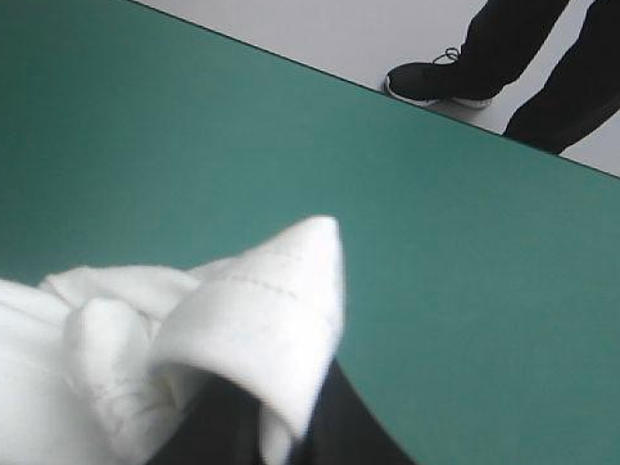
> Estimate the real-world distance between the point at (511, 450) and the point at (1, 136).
Somewhere around 0.362 m.
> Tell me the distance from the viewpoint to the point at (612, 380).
I'd estimate 0.434 m.
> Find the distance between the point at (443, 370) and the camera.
It's 0.402 m away.
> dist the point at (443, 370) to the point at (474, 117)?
roughly 1.127 m
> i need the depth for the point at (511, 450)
Roughly 0.393 m.
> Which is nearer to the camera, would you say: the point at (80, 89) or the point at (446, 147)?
Looks like the point at (80, 89).
